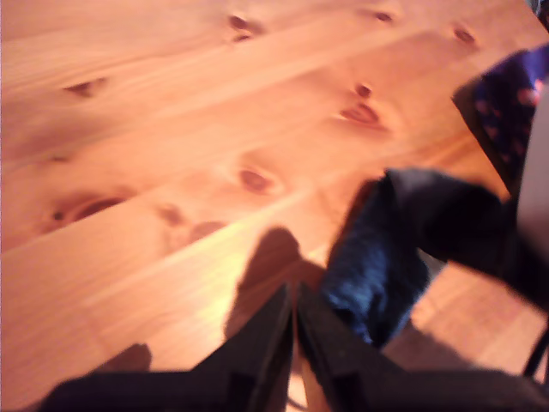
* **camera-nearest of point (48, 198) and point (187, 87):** point (48, 198)
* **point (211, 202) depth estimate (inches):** 11.2
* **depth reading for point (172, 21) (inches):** 12.7
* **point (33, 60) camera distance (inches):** 10.8
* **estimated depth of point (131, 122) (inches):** 11.1
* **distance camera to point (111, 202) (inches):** 10.2
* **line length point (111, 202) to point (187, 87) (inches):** 4.4
